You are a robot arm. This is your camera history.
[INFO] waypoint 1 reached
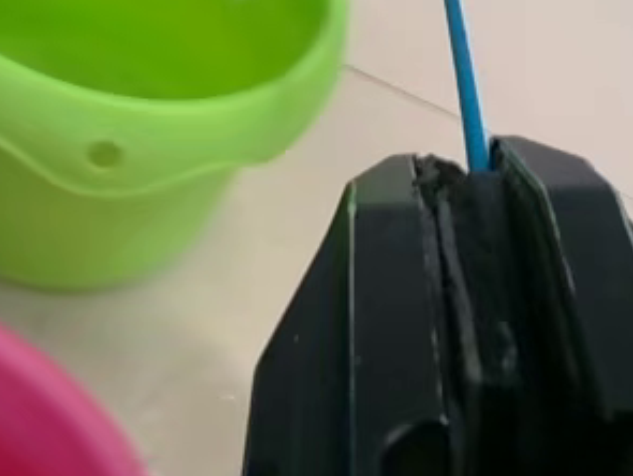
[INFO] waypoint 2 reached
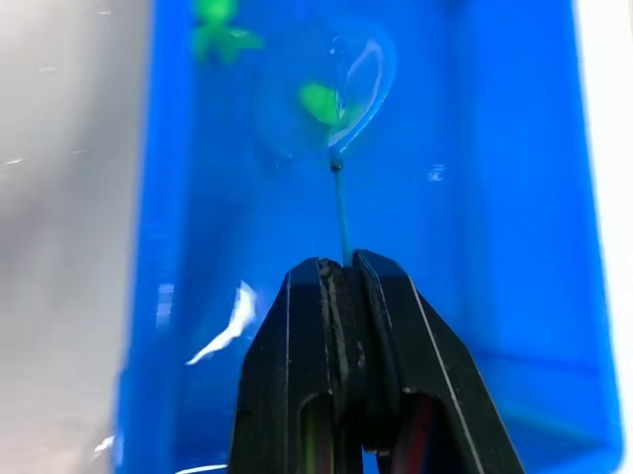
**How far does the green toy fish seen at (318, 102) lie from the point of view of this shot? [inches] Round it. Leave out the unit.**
6

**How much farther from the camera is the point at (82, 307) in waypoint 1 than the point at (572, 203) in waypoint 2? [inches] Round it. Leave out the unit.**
3

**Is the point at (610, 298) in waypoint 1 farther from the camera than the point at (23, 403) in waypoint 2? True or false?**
false

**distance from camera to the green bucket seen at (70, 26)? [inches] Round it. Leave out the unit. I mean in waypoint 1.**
10

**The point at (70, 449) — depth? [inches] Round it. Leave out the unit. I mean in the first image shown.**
5

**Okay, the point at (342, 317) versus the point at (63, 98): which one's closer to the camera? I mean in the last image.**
point at (342, 317)

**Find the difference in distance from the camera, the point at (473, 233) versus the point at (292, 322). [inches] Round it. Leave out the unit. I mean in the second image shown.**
5

